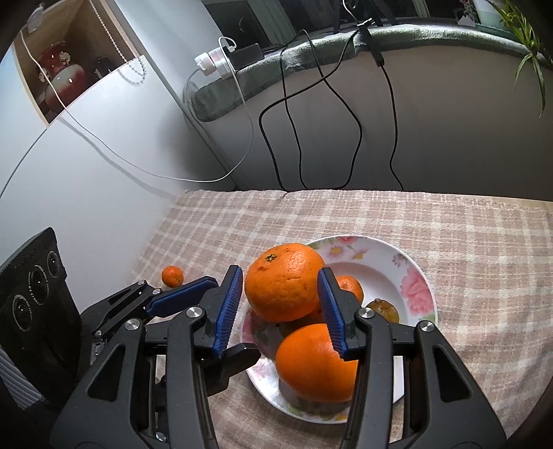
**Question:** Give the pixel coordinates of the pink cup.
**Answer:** This image doesn't seem to have a pink cup in it.

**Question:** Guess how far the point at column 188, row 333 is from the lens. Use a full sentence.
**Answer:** Looking through the camera, the point at column 188, row 333 is about 64 mm away.

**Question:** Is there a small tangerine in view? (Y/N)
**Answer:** Y

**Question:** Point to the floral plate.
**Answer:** column 415, row 286

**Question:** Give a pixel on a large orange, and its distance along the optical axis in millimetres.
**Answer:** column 284, row 281, 149 mm

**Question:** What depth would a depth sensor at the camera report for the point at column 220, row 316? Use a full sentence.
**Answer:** Looking through the camera, the point at column 220, row 316 is about 77 mm away.

